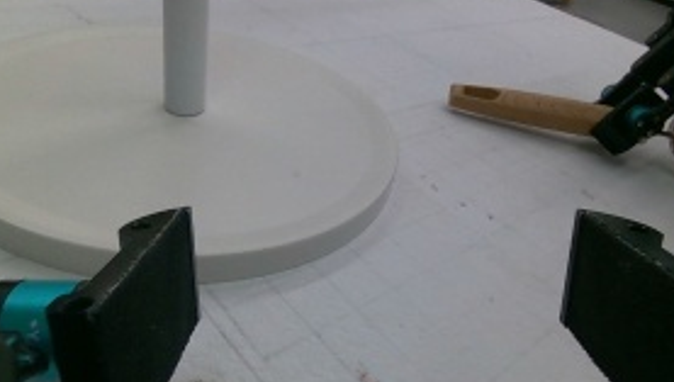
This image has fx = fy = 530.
Which of these two is further from the camera: the surface at 412,83, the surface at 626,285?
1) the surface at 626,285 2) the surface at 412,83
Answer: 2
What's the depth to the surface at 239,256?
1) 36 centimetres 2) 19 centimetres 3) 5 centimetres 4) 10 centimetres
Answer: 2
quick q: the surface at 271,1 under 20 centimetres from the cam?
1) Yes 2) No
Answer: 2
Is the surface at 23,346 more remote from the camera than the surface at 599,8?
1) No 2) Yes
Answer: 1
Work out how far the surface at 514,351 is from the camera's viewpoint.
1) 37 centimetres 2) 19 centimetres
Answer: 2
How much is the distance from the surface at 23,346 to the surface at 626,285?
1) 9 centimetres 2) 4 centimetres
Answer: 1
